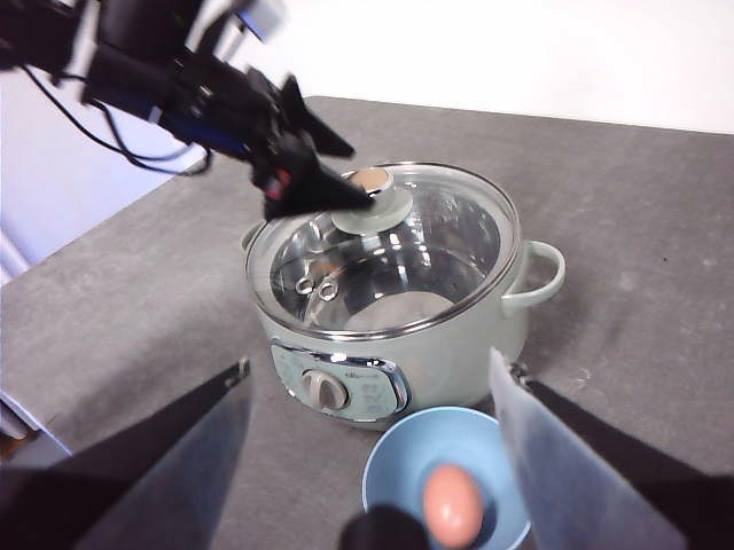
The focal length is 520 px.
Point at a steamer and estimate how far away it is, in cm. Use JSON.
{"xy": [459, 344], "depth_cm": 38.4}
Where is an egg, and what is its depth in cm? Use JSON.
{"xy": [454, 509], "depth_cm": 36.0}
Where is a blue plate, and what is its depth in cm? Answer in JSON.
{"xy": [390, 456], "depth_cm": 39.3}
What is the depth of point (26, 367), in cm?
60.7
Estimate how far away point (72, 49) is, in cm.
31.4
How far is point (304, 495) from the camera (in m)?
0.427
